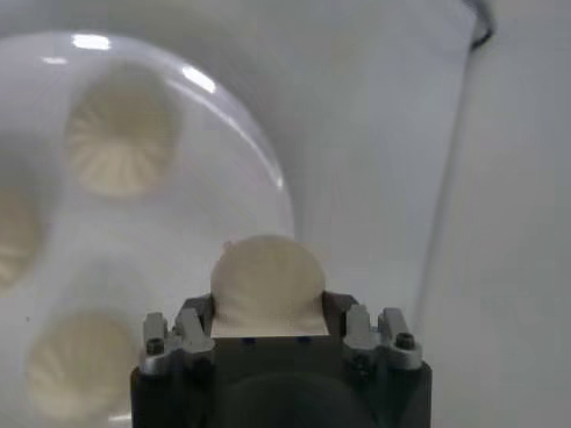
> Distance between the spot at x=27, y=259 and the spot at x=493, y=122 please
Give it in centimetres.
Around 44.1 centimetres.
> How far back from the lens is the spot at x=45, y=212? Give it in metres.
0.276 metres or so.
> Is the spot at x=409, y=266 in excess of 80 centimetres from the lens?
nope
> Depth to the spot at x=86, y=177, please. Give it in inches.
I'd say 10.5 inches.
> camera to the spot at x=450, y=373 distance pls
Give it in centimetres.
Roughly 40.2 centimetres from the viewpoint.
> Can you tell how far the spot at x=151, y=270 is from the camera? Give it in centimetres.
Estimated at 30.5 centimetres.
